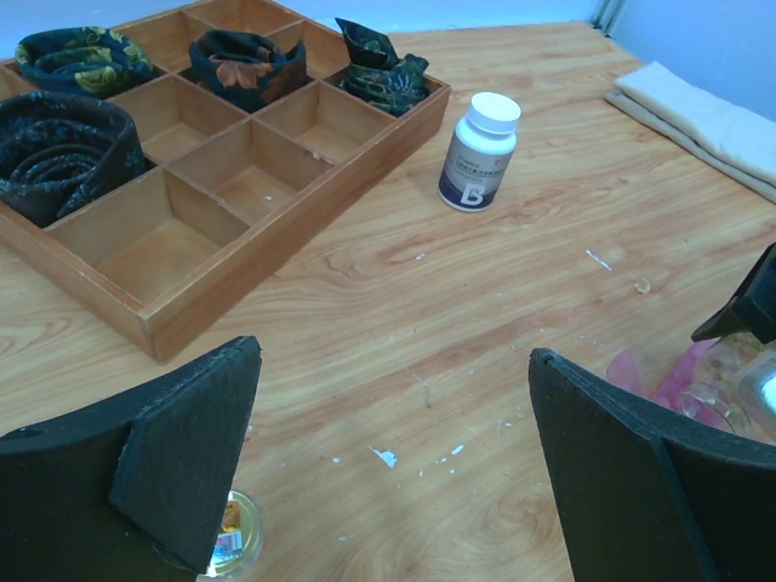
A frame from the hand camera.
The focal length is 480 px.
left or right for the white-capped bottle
Right.
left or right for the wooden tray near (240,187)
Left.
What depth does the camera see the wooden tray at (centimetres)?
Approx. 37.5 centimeters.
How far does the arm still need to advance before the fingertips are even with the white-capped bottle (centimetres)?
Approx. 23.9 centimeters.
